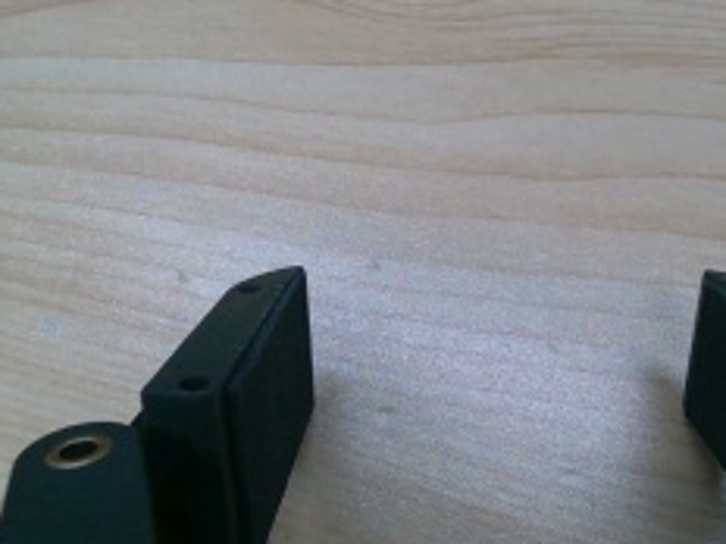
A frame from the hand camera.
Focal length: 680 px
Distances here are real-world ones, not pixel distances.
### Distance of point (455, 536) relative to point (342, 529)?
~0.016 metres

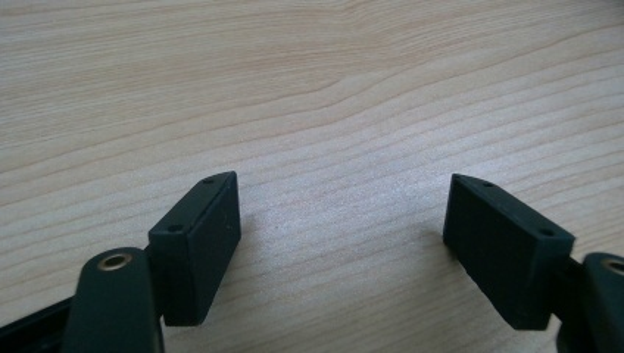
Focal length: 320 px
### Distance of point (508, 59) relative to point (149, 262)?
~0.168 metres

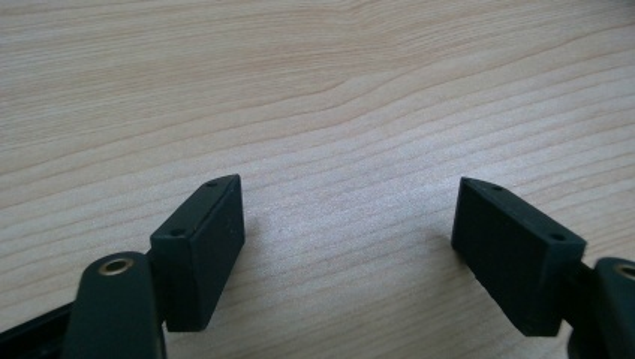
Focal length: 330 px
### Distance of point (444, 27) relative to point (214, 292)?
~0.159 metres

